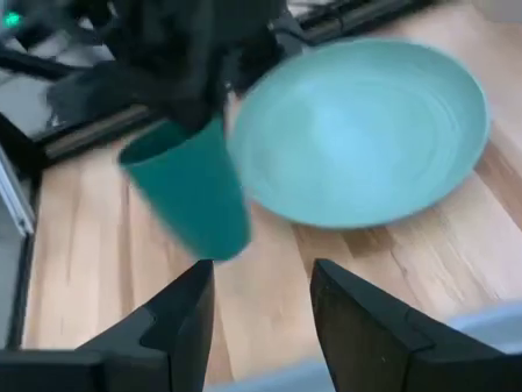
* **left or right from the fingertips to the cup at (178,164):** left
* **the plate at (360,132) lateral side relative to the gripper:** right
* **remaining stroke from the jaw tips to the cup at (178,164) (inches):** 5
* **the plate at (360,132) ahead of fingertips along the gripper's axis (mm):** 314
